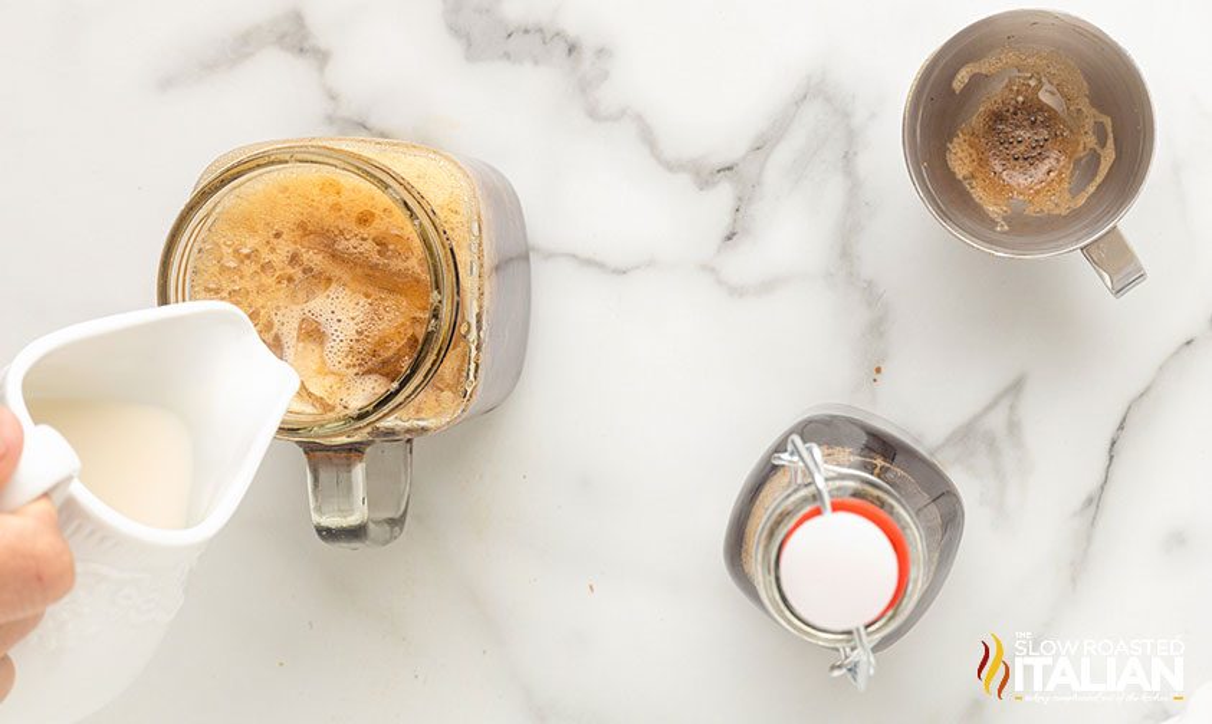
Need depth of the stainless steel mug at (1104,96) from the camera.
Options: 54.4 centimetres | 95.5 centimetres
54.4 centimetres
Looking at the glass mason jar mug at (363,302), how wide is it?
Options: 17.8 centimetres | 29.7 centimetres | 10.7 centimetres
10.7 centimetres
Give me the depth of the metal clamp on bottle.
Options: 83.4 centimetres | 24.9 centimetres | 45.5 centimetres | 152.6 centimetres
45.5 centimetres
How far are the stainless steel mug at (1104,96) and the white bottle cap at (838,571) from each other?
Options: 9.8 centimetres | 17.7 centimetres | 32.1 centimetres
17.7 centimetres
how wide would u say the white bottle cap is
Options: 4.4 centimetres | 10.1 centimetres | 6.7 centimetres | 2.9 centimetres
2.9 centimetres
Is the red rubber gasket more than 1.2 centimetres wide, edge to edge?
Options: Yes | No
Yes
